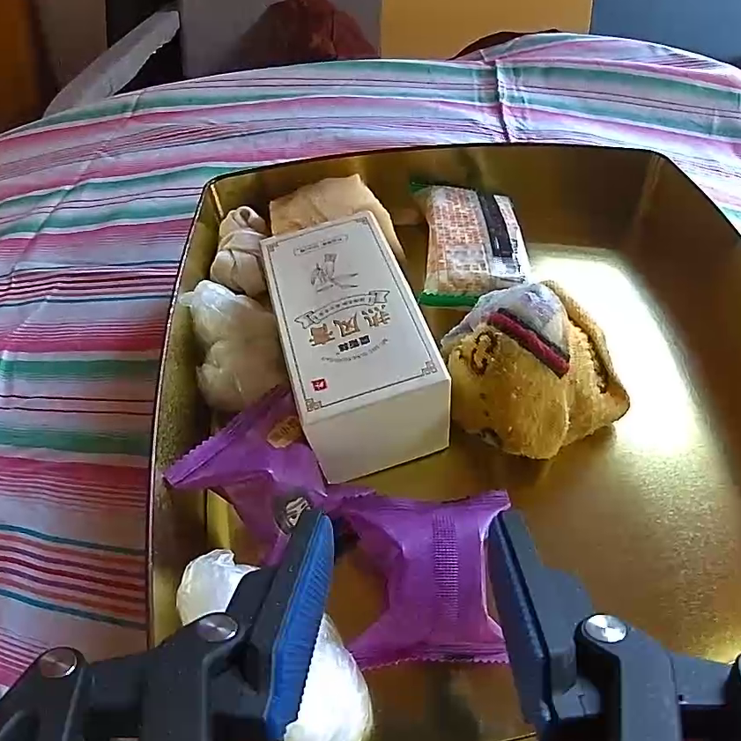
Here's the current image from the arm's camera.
Q1. To push the yellow plush toy aside, should the gripper travel along the right or left part of the frame?
A1. Right.

Q2. If this photo were printed and then turned round through a full circle, which side would the yellow plush toy be on, left or right?
A2. Right.

Q3. If this picture were rotated 90 degrees clockwise, which of the yellow plush toy or the snack pack would be further left?
A3. The yellow plush toy.

Q4. To drag a selection box from the center of the yellow plush toy to the center of the snack pack in top-origin pixel coordinates, would the y displacement be negative or positive?
A4. Negative.

